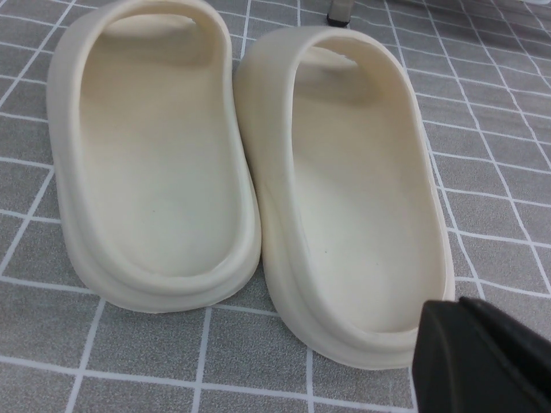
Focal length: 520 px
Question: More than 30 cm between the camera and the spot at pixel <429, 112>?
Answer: yes

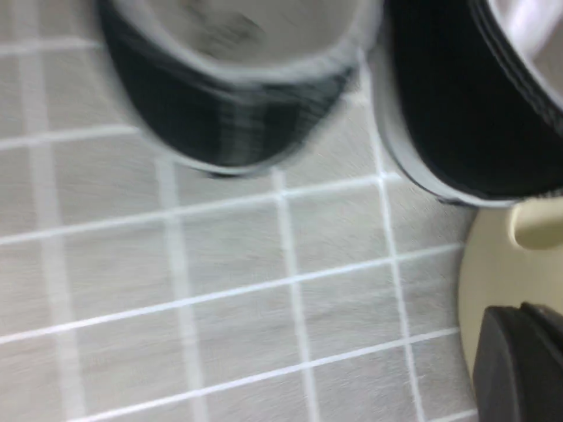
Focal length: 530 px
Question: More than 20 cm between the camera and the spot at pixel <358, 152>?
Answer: yes

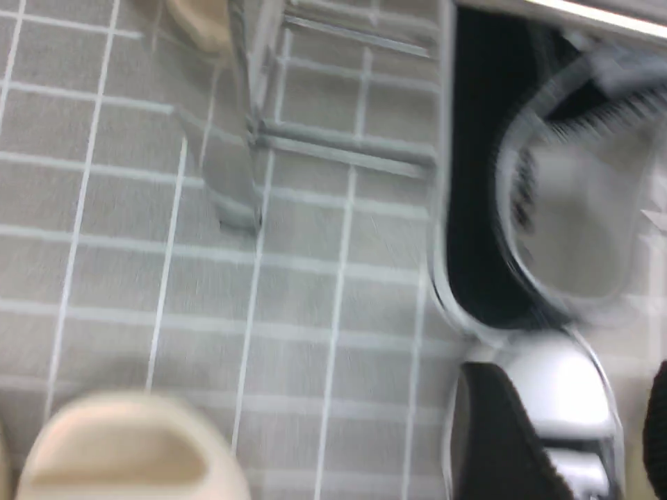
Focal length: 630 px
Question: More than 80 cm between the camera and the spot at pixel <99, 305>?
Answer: no

